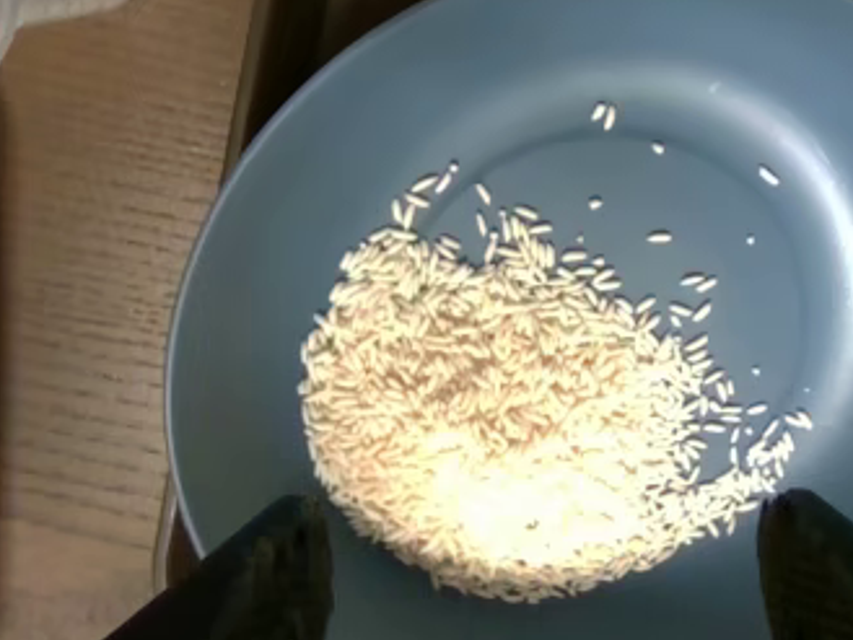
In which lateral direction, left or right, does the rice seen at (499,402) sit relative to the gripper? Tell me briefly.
Left.

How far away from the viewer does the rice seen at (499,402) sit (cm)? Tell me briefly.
22.2 cm or so.

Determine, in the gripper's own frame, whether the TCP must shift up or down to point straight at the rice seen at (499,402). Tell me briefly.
Move the gripper down.

